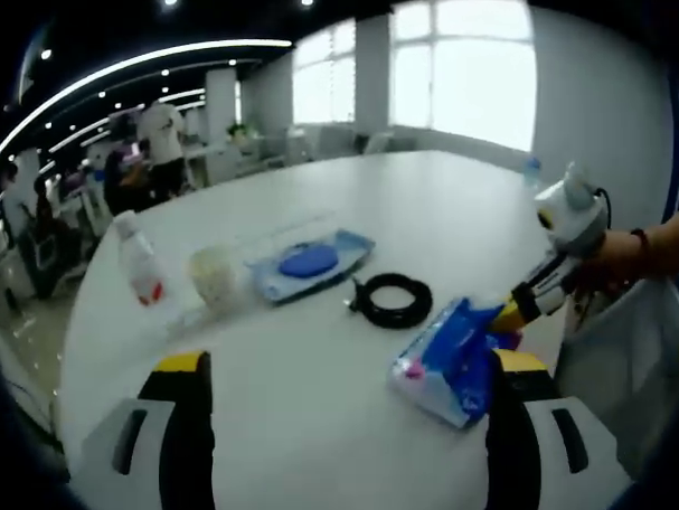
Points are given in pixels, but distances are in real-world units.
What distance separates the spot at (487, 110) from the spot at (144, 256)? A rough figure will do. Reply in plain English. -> It comes to 2561 mm.
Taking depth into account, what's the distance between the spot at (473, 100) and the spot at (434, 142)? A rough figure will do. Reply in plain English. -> approx 680 mm
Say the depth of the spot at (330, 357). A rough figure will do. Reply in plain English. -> 252 mm or so.
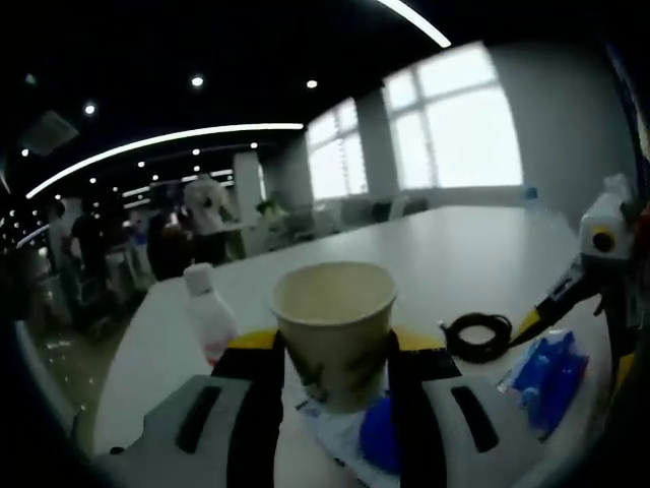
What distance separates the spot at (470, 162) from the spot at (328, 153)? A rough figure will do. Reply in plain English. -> It comes to 2653 mm.
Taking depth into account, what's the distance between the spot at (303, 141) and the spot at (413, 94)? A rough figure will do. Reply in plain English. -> approx 2820 mm
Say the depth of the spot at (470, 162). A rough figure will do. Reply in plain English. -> 1949 mm or so.
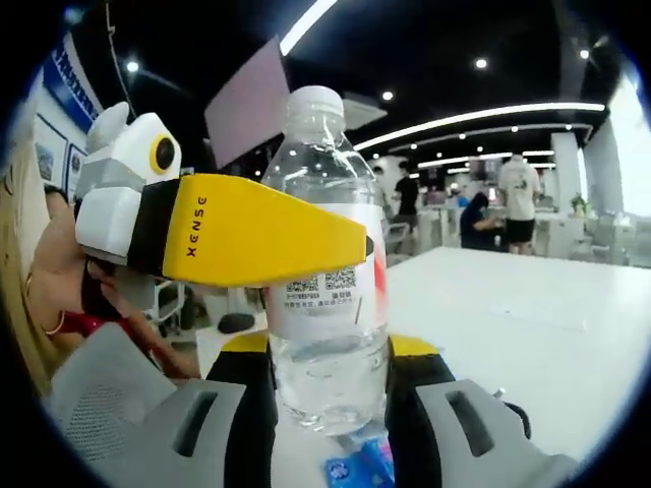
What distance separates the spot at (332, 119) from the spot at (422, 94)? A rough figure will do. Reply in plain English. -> It comes to 3697 mm.
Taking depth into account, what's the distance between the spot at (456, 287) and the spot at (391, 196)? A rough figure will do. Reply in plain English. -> approx 3129 mm
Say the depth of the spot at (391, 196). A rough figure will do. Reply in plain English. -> 3501 mm or so.
